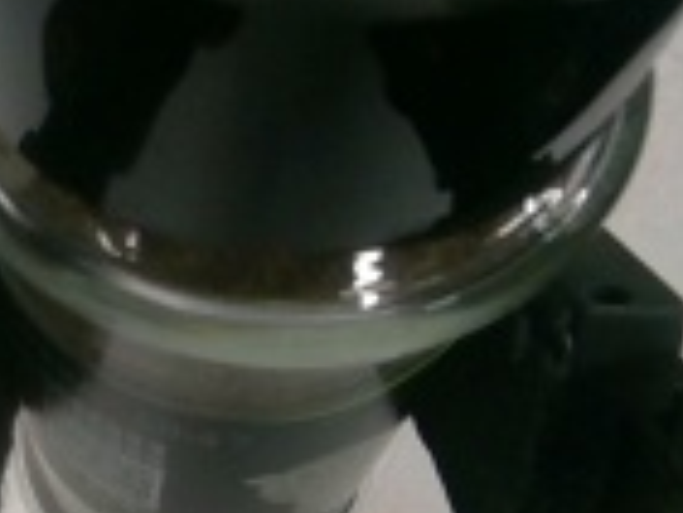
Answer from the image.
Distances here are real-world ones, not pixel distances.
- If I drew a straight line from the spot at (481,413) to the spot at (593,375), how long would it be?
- 1.3 cm
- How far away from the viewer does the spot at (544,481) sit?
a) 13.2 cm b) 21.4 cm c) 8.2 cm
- c
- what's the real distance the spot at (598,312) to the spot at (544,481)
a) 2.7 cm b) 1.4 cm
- b
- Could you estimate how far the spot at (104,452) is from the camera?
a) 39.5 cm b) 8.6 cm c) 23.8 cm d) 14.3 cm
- b
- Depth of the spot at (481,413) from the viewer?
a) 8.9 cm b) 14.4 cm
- a
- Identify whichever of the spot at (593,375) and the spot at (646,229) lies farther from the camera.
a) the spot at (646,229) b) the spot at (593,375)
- a
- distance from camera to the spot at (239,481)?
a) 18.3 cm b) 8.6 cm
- b
